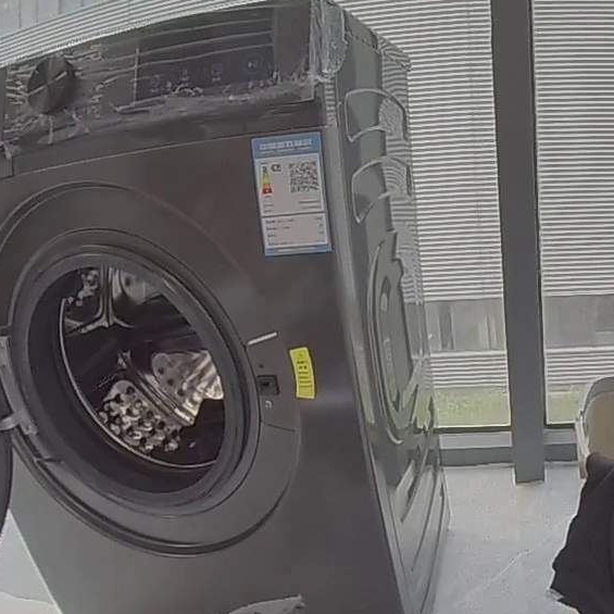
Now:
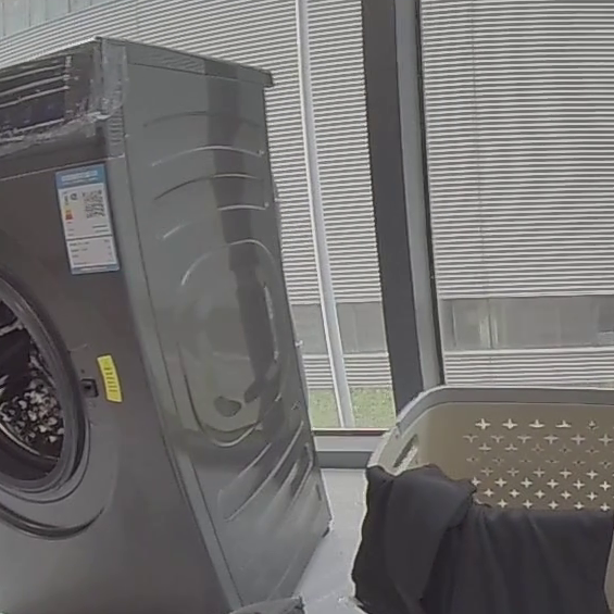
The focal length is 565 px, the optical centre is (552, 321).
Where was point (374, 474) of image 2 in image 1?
[593, 461]
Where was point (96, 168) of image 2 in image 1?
[309, 136]
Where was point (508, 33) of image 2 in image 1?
out of view
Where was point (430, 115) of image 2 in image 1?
[544, 109]
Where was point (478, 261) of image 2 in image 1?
[586, 255]
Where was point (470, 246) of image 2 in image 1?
[578, 240]
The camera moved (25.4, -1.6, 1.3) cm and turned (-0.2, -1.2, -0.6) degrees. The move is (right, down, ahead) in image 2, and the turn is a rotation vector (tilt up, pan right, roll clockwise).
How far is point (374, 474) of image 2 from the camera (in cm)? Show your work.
In image 1: (593, 461)
Lens distortion: too large to triangulate
Estimated depth: about 59.4 cm
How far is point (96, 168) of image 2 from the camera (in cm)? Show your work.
In image 1: (309, 136)
Lens distortion: too large to triangulate
Estimated depth: about 46.5 cm
